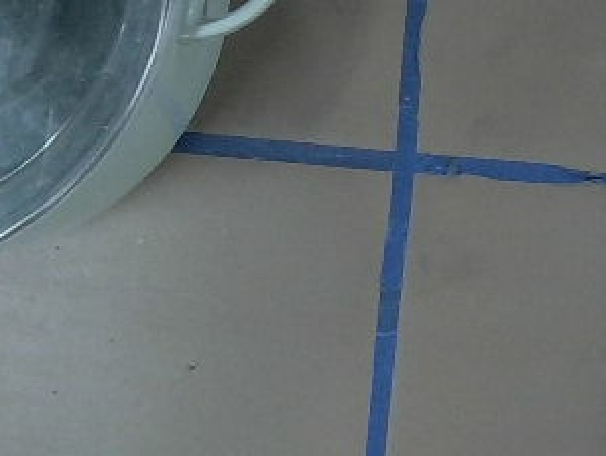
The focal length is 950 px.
Please compare point (21, 115) and point (86, 420) and say which is nearer to the camera. -> Point (21, 115).
Give me the range from the camera to point (66, 324). -> 46.7 cm.
Point (539, 55) is how far from the camera? -> 44.1 cm.
How far is point (21, 115) to point (265, 379)? -> 16.9 cm.
Please determine how far apart point (312, 214) and point (86, 420) are. -> 15.0 cm.
Is point (312, 214) more distant from the camera than 80 cm? -> No.
